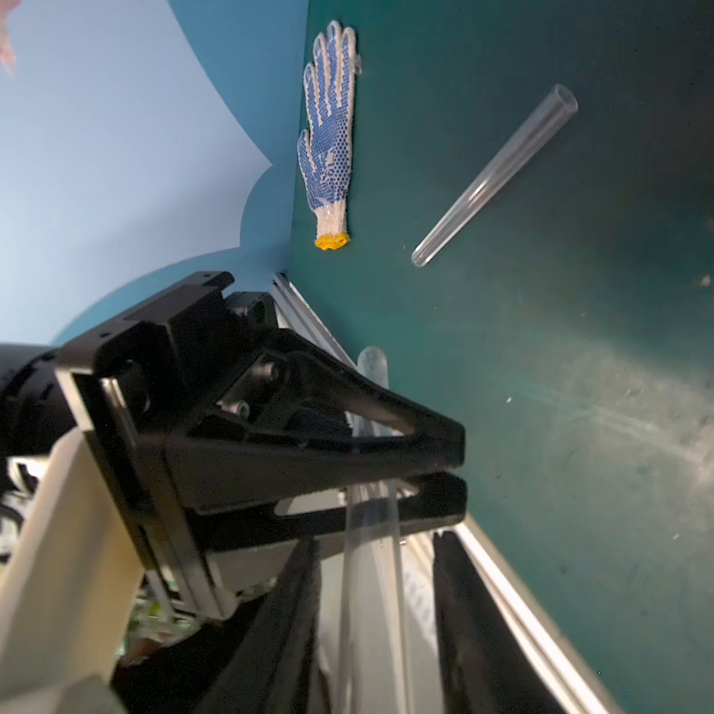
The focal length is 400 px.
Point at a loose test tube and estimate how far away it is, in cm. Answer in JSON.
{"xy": [494, 176], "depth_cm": 25.1}
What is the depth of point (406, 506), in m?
0.133
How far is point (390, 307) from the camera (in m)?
0.367
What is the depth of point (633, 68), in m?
0.178
